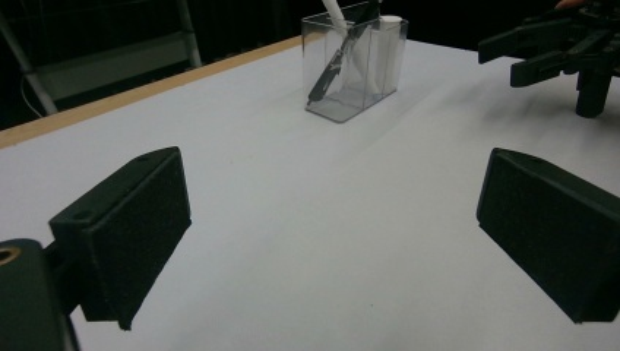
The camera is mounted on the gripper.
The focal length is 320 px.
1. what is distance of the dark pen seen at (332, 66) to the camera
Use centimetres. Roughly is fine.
33 cm.
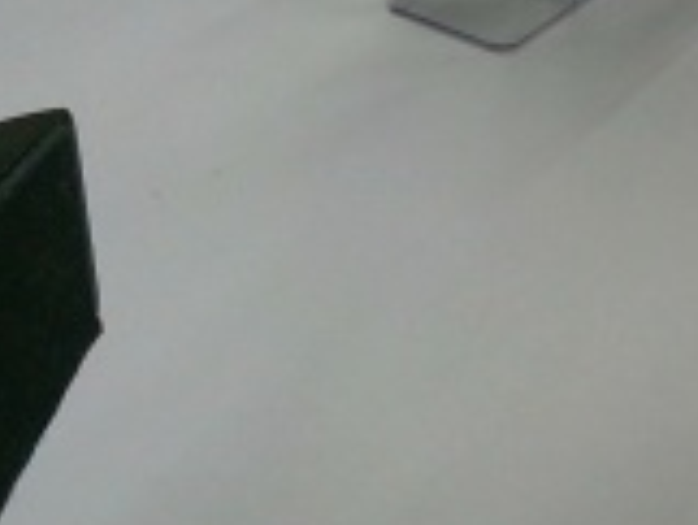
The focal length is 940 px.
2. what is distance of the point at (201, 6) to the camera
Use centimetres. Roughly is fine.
37 cm.
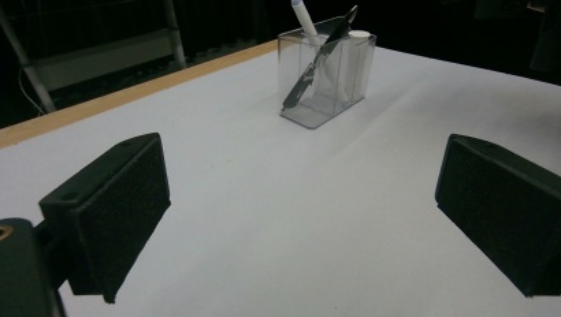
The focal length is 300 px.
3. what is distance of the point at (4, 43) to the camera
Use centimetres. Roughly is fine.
134 cm.
